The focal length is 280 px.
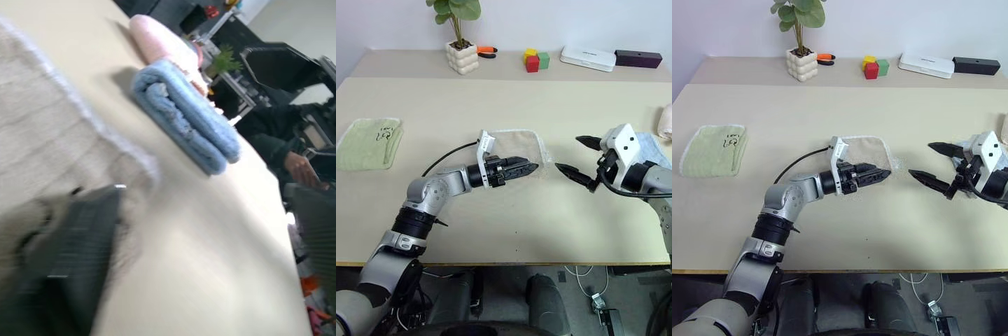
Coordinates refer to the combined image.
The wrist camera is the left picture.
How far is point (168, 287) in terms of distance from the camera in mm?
152

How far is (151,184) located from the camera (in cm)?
21.0

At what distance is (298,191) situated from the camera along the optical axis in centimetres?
9.6

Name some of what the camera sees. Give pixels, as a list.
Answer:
- seated person (279,136)

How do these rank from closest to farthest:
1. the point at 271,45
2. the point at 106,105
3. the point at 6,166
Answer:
the point at 6,166 → the point at 271,45 → the point at 106,105

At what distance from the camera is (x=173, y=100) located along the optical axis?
324 millimetres

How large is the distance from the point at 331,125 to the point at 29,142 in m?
0.19

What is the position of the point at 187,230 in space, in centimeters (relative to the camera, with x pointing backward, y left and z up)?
(-20.7, -1.5, -4.7)

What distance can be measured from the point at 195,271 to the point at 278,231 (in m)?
0.23

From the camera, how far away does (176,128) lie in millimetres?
321

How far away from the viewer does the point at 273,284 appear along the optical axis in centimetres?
25.1

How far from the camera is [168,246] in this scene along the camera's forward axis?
178mm

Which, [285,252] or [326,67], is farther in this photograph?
[285,252]

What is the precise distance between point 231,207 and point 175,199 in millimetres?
104

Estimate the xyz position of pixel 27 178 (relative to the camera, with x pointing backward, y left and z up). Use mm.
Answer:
(-126, 63, -5)

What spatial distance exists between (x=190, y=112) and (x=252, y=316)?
0.22 m

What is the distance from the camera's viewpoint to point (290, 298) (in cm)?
25.6

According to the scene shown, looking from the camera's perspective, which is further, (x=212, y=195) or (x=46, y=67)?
(x=212, y=195)
